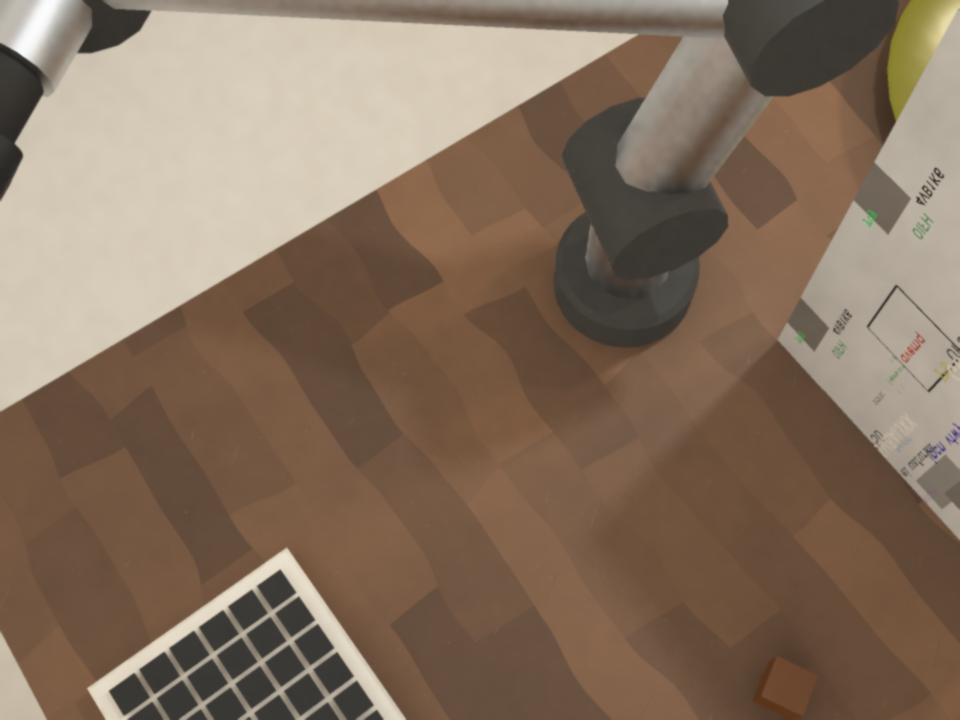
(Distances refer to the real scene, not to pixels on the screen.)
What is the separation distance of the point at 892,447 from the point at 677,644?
0.558 ft

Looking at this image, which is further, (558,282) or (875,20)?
(558,282)

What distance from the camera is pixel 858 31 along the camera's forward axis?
0.499m

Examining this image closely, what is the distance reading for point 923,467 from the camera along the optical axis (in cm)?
67.0

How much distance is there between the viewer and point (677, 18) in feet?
1.680

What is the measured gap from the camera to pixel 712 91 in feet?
1.772

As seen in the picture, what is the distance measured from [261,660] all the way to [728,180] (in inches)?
16.54

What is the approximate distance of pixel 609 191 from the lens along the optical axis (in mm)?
616

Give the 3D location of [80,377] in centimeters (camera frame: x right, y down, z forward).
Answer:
(-24.6, 1.1, 73.0)

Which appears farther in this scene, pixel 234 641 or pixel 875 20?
pixel 234 641

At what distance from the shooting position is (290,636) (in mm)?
654

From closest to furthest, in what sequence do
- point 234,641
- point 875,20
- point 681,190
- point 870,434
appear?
1. point 875,20
2. point 681,190
3. point 234,641
4. point 870,434

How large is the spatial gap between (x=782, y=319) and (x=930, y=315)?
0.164 metres

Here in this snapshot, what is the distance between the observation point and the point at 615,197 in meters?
0.613

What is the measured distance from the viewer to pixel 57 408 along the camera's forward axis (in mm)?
723

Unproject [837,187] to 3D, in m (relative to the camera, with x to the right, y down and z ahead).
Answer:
(0.234, -0.113, 0.775)

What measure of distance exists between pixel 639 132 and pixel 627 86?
0.231m
